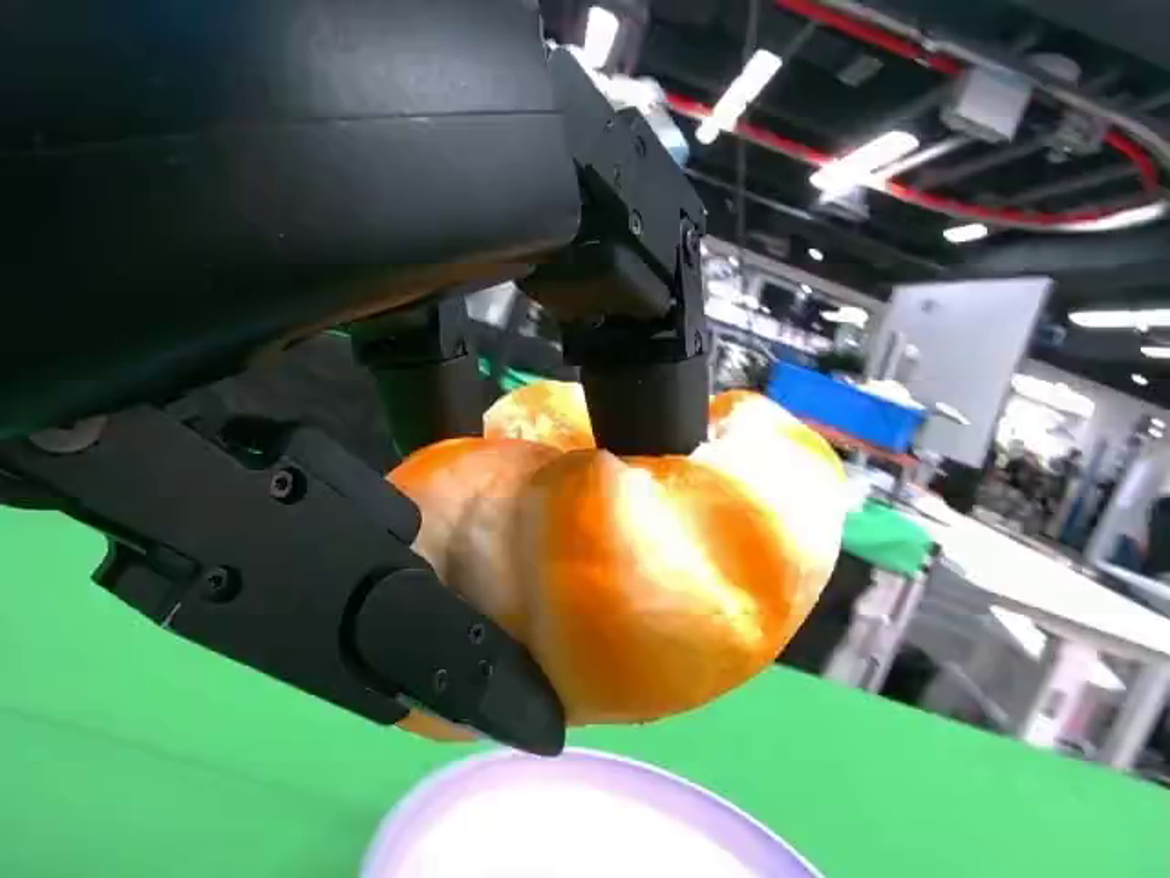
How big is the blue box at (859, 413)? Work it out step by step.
True span ~ 23.5 cm
Endpoints: (770, 381), (914, 433)
Span in the image = sqrt((914 - 770)**2 + (433 - 381)**2) = 153 px
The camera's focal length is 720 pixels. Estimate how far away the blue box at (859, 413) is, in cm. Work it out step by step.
Depth = focal length * true span / span in the image = 720 * 23.5 / 153 = 110.6 cm
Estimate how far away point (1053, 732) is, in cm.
118.6
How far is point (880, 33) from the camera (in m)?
3.98
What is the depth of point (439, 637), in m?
0.10
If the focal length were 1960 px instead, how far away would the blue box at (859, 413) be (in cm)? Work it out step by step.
Depth = focal length * true span / span in the image = 1960 * 23.5 / 153 = 301.0 cm
